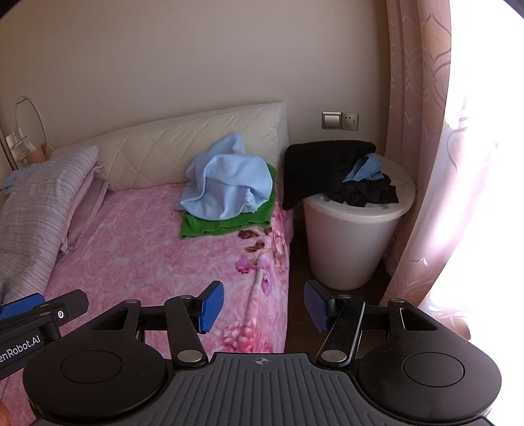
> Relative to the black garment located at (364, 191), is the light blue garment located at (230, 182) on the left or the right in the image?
left
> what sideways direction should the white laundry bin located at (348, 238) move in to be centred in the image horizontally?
left
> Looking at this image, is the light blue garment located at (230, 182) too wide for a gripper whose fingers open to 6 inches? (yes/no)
yes
